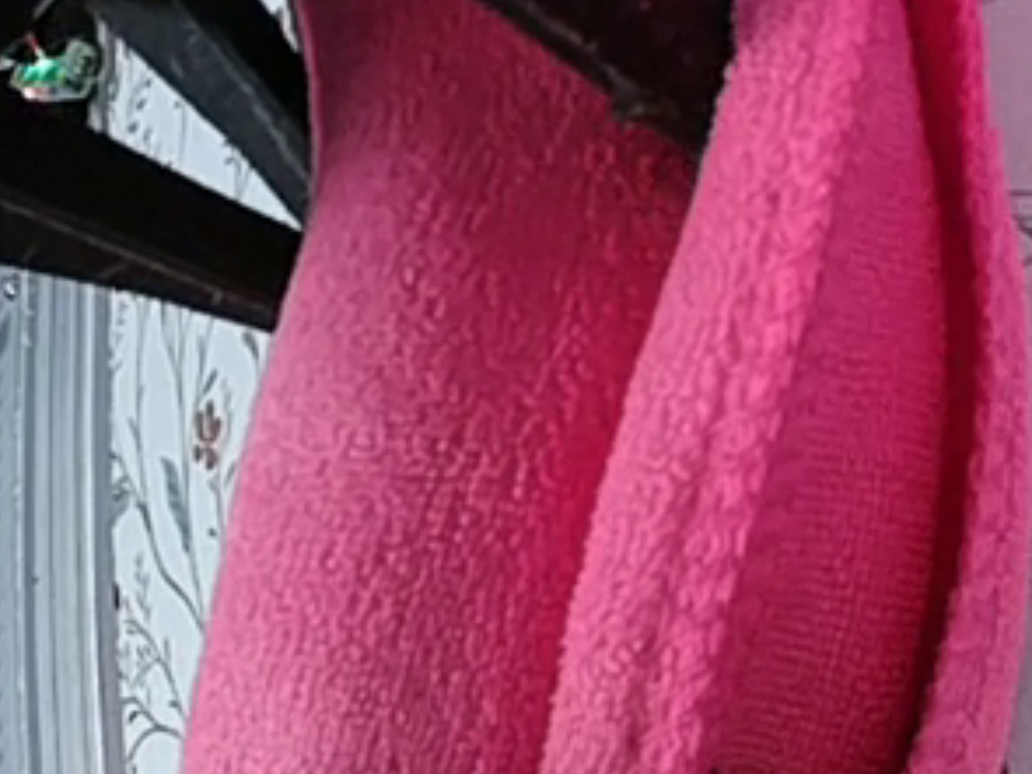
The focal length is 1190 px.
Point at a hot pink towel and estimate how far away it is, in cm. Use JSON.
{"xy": [634, 478], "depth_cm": 8.8}
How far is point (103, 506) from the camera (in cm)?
31.7
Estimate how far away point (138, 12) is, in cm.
14.5
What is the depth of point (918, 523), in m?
0.094
